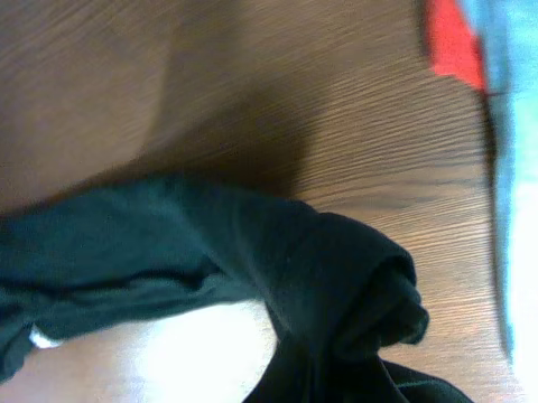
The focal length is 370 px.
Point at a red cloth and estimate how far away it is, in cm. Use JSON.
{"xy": [455, 56], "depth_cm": 17.8}
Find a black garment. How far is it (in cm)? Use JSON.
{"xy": [164, 245], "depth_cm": 27.5}
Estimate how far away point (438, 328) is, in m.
0.246
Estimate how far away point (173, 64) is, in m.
0.228
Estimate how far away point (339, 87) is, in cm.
20.7
